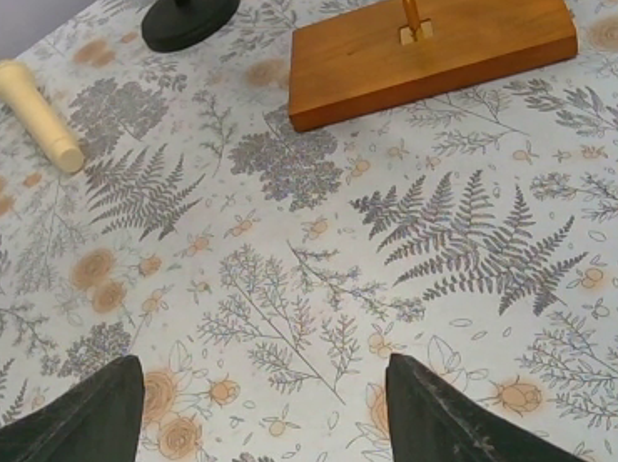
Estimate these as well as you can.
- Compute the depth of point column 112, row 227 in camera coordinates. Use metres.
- approximately 0.544 m
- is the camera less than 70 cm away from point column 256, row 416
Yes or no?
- yes
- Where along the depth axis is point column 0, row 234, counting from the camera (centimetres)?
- approximately 59.6 cm
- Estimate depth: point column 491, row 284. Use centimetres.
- approximately 38.5 cm
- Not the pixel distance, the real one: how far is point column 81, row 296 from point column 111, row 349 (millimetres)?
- approximately 69 mm
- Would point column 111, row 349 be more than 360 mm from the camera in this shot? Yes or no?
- yes
